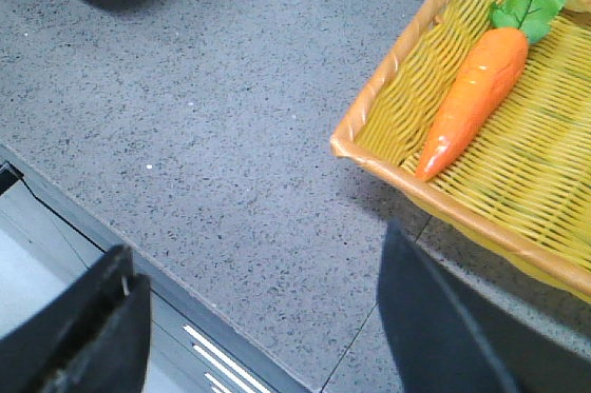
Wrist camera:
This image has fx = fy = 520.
The yellow basket at 514,193: how far in front of the fingers, along the direction the hand points, in m? Answer: About 0.212 metres
How far is the toy carrot beyond where the jaws currently end, along the gripper axis, in m? Answer: About 0.259 metres
How far should you strafe to line up with the toy carrot, in m? Answer: Right by 0.163 metres
